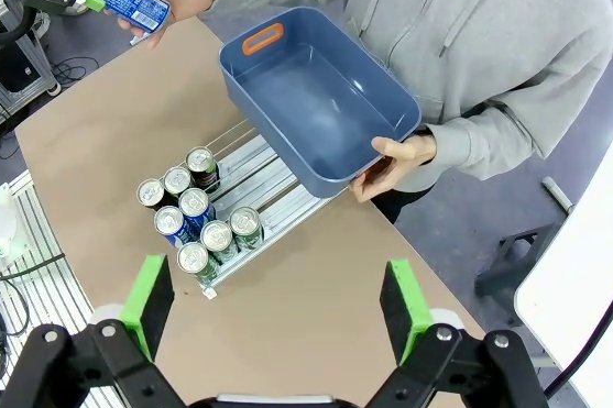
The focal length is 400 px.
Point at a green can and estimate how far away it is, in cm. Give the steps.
Location: (244, 221)
Edges: (234, 232), (260, 224)
Span in the image = √((260 - 234)² + (232 - 224)²) = 27 px
Real span ≈ 4.5 cm
Distance = focal length · real span / span in the image = 400 · 4.5 / 27 = 66.7 cm
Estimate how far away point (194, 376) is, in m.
0.660
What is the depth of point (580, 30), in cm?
37.8
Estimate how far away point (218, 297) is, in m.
0.725
